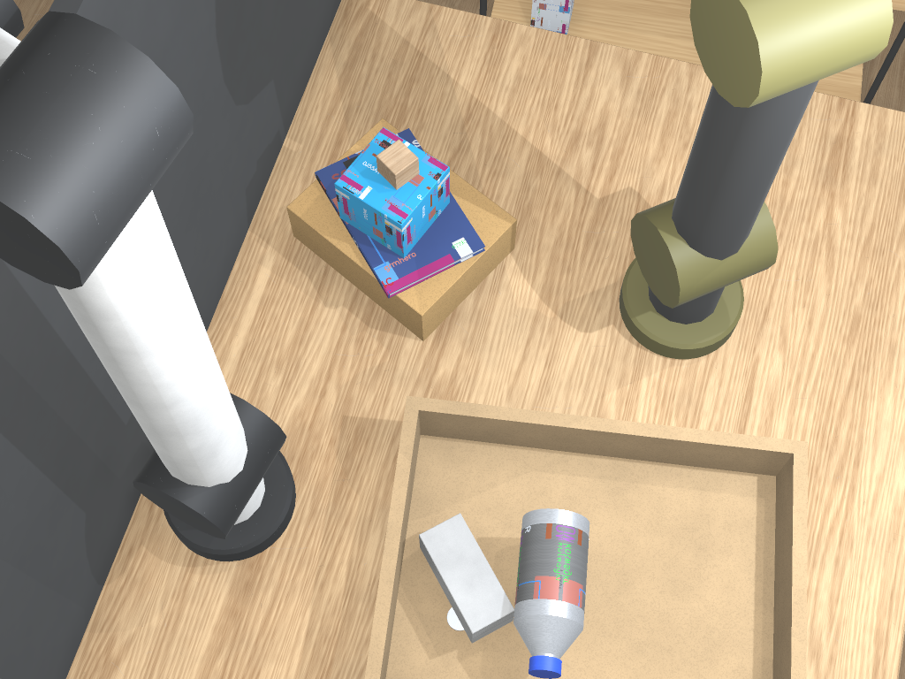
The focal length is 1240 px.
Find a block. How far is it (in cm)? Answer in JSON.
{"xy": [466, 577], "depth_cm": 118.6}
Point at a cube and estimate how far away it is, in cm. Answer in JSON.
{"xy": [398, 164], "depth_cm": 123.3}
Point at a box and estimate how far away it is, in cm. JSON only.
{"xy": [389, 204], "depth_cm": 124.9}
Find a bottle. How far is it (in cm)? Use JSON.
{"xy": [551, 586], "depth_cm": 114.4}
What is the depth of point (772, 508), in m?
1.27
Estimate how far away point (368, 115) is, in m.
1.47
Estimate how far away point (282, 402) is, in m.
1.32
